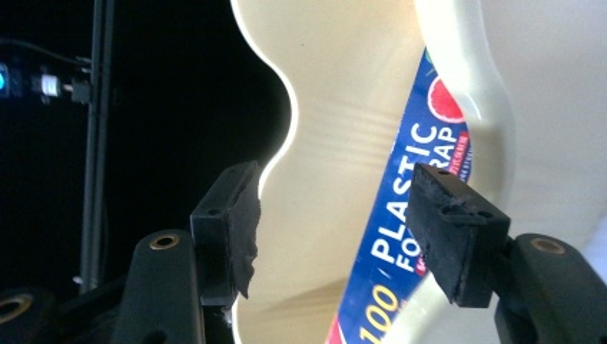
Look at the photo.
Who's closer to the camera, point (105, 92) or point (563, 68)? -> point (563, 68)
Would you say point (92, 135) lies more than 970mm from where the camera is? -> no
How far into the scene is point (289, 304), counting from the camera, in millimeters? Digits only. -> 293
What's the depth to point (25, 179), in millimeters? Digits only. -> 579
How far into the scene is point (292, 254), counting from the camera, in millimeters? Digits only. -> 279
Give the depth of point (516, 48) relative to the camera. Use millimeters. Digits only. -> 217
